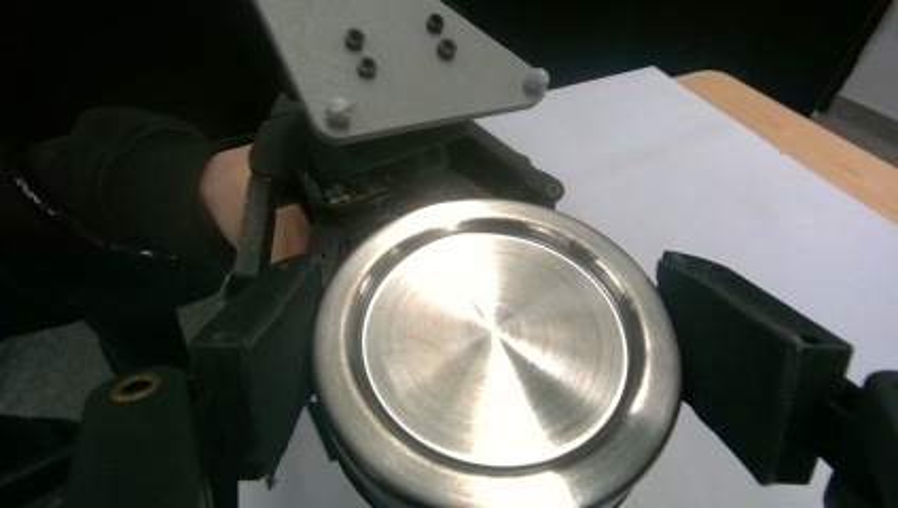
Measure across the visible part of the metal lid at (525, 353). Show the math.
Physical span: about 6.2 cm
Edge pixels: (316, 353), (676, 353)
Span in pixels = 676 - 316 = 360 px
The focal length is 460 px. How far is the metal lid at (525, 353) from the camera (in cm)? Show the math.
Depth = focal length * physical span / span in pixels = 460 * 6.2 / 360 = 7.9 cm
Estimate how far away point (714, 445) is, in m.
0.254
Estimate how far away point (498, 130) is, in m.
0.485
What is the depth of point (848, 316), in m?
0.305
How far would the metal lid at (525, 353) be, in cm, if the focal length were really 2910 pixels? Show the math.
Depth = focal length * physical span / span in pixels = 2910 * 6.2 / 360 = 50.1 cm
